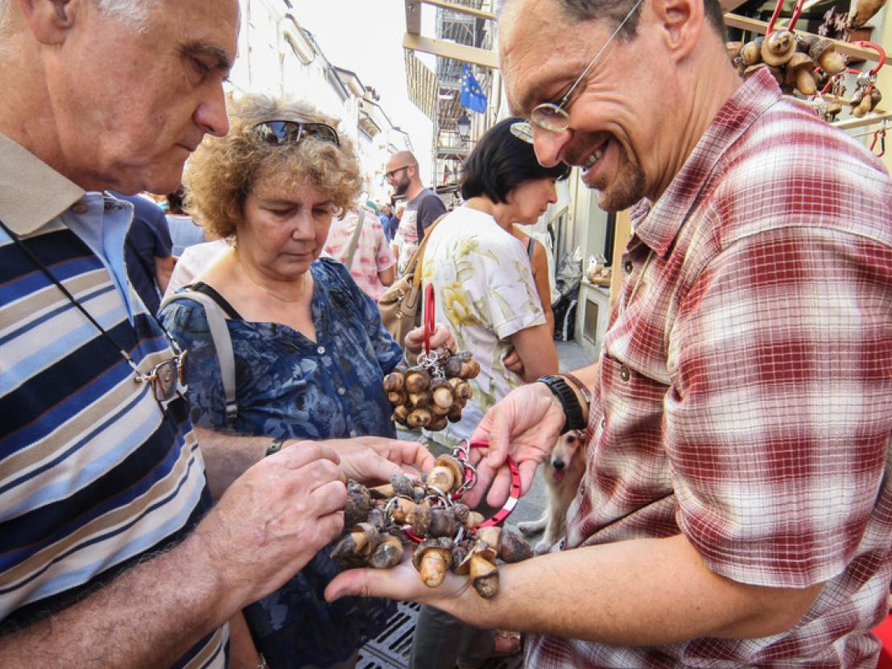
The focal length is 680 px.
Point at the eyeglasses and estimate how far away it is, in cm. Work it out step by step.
Pixel: (294, 133)
Endpoints: (251, 131), (336, 134)
Size in the image = √((336 − 251)² + (134 − 131)²) = 85 px
Physical size ≈ 11.7 cm
Depth = focal length × physical size / size in the image = 680 × 11.7 / 85 = 93.6 cm
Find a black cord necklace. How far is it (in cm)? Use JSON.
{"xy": [157, 373], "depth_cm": 57.9}
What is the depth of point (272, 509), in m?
0.55
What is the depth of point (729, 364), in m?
0.47
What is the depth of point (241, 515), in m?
0.54
